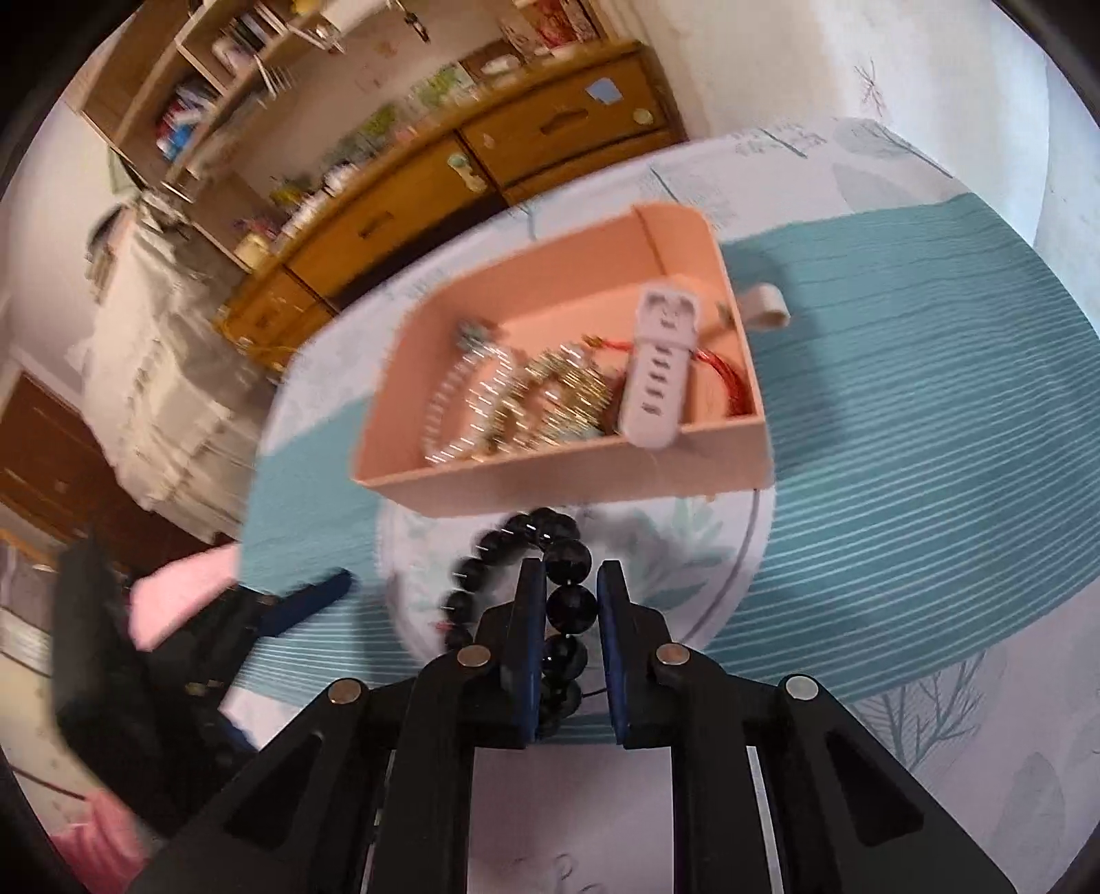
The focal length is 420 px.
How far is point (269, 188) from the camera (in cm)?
90.9
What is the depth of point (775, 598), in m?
0.12
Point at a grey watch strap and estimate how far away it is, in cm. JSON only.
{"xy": [656, 372], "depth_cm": 10.8}
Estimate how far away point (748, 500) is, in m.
0.14
